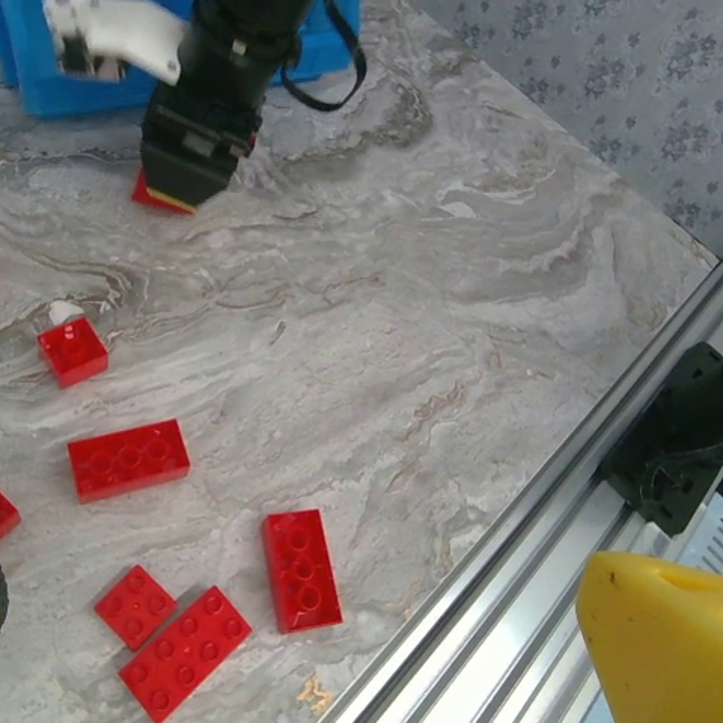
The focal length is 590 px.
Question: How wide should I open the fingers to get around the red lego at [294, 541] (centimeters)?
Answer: 3.4

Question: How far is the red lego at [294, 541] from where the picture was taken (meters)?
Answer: 0.339

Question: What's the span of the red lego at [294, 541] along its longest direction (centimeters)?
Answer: 6.2

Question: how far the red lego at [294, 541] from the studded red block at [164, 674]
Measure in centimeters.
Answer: 9.6

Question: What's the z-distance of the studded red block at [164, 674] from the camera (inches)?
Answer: 11.5

